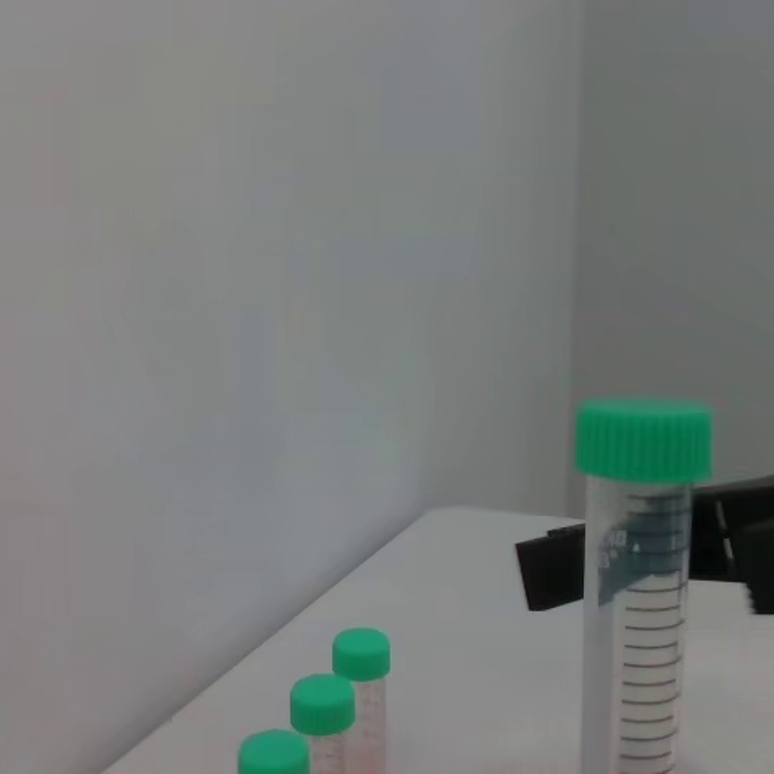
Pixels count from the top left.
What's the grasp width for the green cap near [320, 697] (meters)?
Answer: 0.020 meters
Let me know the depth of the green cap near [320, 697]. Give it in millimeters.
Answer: 314 millimeters
